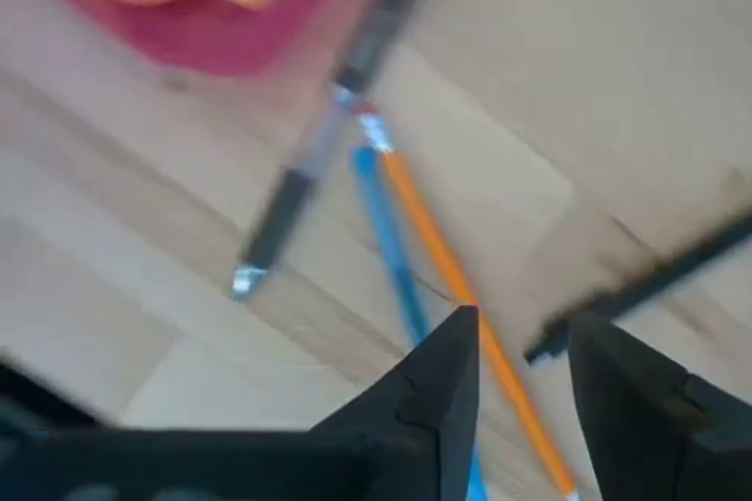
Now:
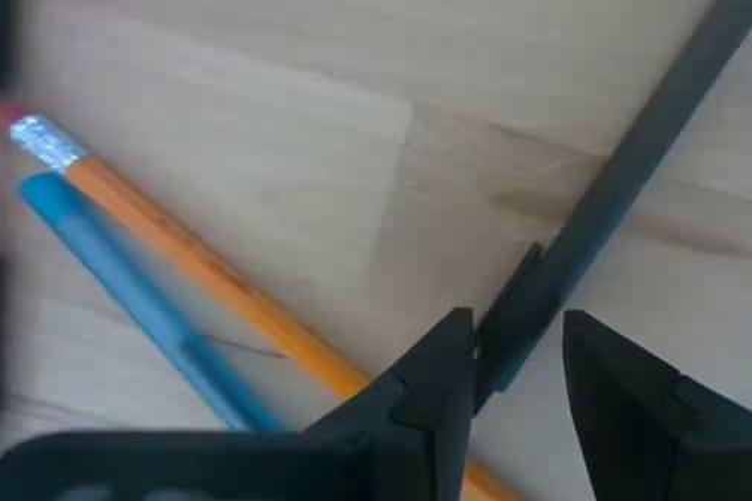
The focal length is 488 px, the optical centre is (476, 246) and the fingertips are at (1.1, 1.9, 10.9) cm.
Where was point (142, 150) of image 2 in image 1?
[422, 155]
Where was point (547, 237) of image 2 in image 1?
[614, 287]
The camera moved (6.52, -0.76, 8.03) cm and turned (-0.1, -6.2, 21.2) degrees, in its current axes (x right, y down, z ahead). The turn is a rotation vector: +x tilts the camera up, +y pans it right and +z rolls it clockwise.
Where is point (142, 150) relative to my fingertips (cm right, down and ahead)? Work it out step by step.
Same point in image 1: (422, 155)
Lens distortion: small
Corrected for the turn = (422, 155) rotated by (0.1, 6.2, -21.2) degrees = (445, 171)
Shift in x = 445 − 142 = 303 px
Pixels from centre = 445 − 476 = -31 px
Depth = (focal length × move right − pixels from centre × move ahead) / shift = (488 × 6.52 − (-31) × 8.03) / 303 = (3181.76 − (-248.93)) / 303 = 3430.69 / 303 = 11.3 cm
Right of the camera = (x − centre x) × depth / focal length = (142 − 476) × 11.3 / 488 = -7.7 cm
Down from the camera = (y − centre y) × depth / focal length = (150 − 246) × 11.3 / 488 = -2.2 cm
Offset = (right, down, depth) − fingertips = (-7.7, -2.2, 11.3) − (1.1, 1.9, 10.9) = (-8.8, -4.1, 0.4) cm
Between the fingers? no
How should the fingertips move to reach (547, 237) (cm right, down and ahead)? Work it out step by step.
Same point in image 1: (614, 287)
Lens distortion: small
Corrected for the turn = (614, 287) rotated by (0.1, 6.2, -21.2) degrees = (678, 223)
Shift in x = 678 − 547 = 131 px
Pixels from centre = 678 − 476 = 202 px
Depth = (focal length × move right − pixels from centre × move ahead) / shift = (488 × 6.52 − 202 × 8.03) / 131 = (3181.76 − 1622.06) / 131 = 1559.7 / 131 = 11.9 cm
Right of the camera = (x − centre x) × depth / focal length = (547 − 476) × 11.9 / 488 = 1.7 cm
Down from the camera = (y − centre y) × depth / focal length = (237 − 246) × 11.9 / 488 = -0.2 cm
Offset = (right, down, depth) − fingertips = (1.7, -0.2, 11.9) − (1.1, 1.9, 10.9) = (0.6, -2.1, 1.0) cm
Between the fingers? no
